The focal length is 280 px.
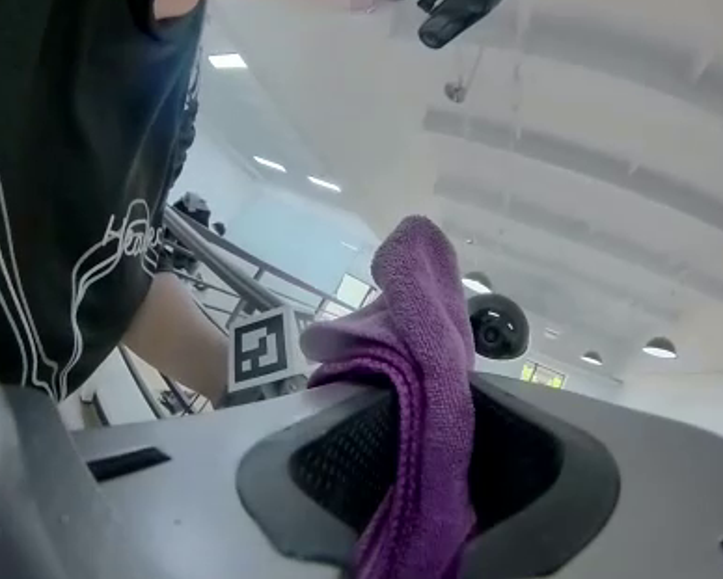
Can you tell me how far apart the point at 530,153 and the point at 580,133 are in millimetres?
745

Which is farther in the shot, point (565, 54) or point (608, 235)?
point (608, 235)

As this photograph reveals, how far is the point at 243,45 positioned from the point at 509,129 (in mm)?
3136

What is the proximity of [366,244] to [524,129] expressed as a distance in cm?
444.5

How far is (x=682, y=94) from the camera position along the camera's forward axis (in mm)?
984

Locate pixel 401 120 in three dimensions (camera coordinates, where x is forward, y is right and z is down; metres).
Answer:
(3.533, 0.480, -2.396)

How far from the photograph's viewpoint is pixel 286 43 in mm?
1945

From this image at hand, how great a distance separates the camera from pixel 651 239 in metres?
2.752

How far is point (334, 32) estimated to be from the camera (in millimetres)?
2099

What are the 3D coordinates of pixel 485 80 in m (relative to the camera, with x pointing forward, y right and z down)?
(2.406, 1.296, -2.341)

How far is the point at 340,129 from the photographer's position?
3.000m

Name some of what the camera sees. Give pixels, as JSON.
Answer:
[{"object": "cloth", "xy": [425, 382]}]

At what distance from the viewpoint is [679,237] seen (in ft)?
7.715

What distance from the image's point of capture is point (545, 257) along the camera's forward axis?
4.858 m

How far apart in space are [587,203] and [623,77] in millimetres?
2179

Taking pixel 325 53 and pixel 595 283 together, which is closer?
pixel 325 53

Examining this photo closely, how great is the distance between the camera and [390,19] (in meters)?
2.248

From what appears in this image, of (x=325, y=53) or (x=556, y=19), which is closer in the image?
(x=556, y=19)
